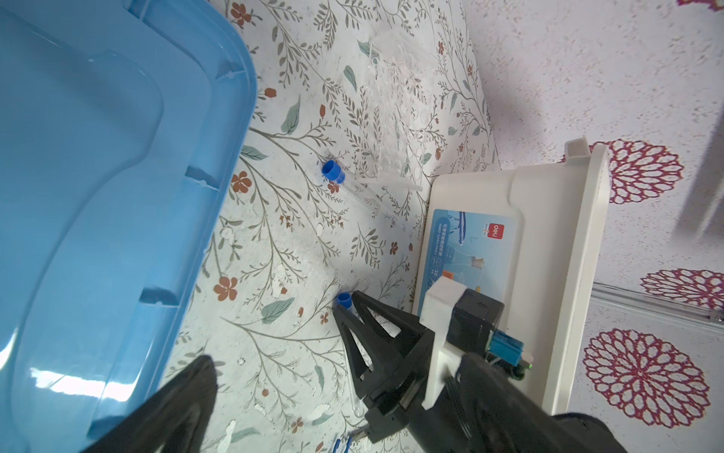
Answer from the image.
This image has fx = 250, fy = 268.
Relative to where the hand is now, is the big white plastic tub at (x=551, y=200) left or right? Right.
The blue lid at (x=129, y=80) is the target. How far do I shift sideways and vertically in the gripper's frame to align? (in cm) 11.2cm left, 9.1cm up.
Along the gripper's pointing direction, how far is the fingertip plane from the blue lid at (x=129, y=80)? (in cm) 9.5cm.
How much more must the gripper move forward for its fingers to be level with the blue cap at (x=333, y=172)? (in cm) 16.3cm.
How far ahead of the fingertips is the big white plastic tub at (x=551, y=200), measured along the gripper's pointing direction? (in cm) 16.9cm.
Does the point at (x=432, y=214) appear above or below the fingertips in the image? Above.
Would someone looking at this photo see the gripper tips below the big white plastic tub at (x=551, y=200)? Yes.
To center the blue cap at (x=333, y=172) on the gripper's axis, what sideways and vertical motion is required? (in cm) 0.5cm left, 2.4cm up.
